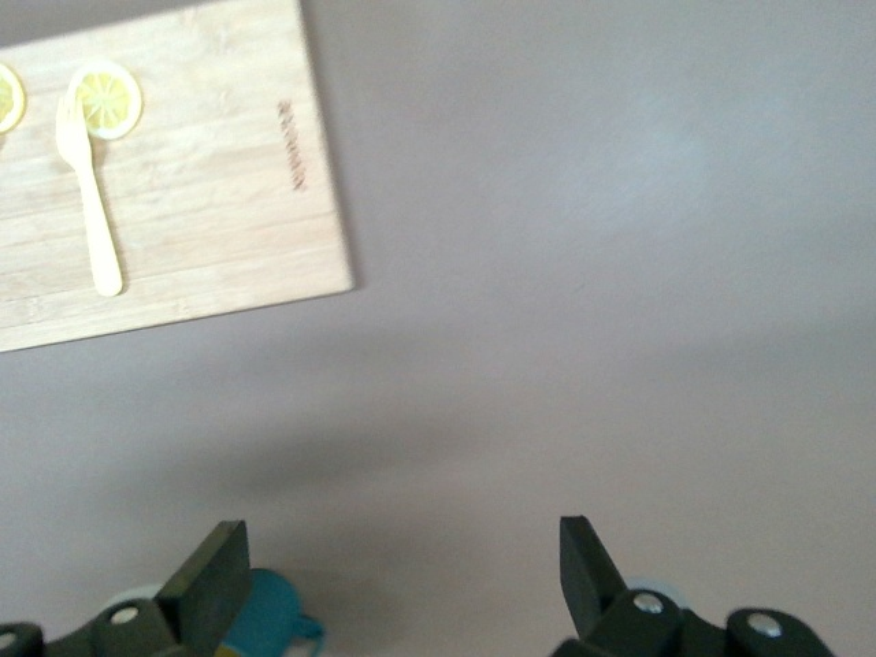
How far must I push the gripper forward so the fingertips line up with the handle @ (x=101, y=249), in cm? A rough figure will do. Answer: about 28 centimetres
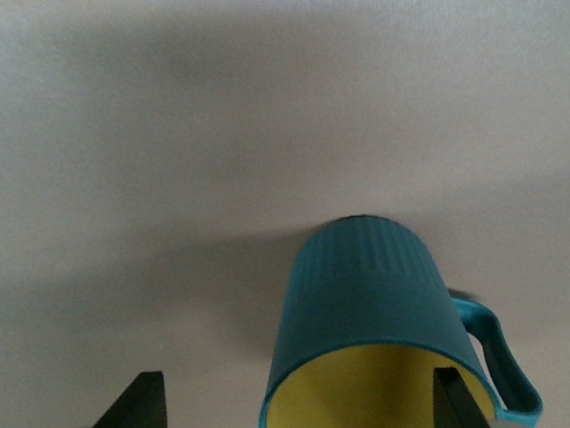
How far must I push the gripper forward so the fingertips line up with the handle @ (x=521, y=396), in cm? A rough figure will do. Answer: about 2 centimetres
